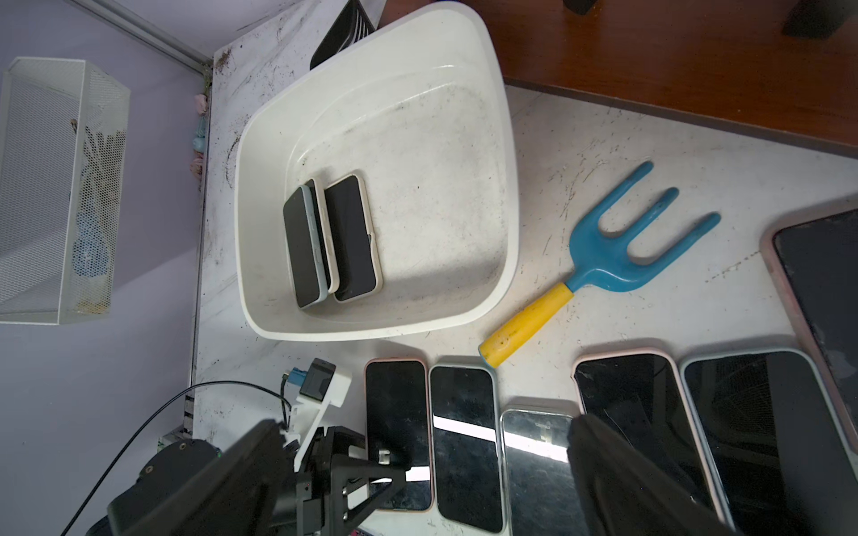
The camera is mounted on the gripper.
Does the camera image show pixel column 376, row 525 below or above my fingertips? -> Below
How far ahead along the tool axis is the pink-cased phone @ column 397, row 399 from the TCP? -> 19cm
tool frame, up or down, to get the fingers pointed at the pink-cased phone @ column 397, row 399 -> Down
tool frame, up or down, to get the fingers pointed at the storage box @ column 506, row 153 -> Up
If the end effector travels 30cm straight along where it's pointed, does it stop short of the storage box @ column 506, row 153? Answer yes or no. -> No
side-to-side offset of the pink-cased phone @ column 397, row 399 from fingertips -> 3cm to the left
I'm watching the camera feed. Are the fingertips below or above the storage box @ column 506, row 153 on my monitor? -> Below
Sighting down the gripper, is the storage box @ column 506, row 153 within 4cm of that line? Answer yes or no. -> No
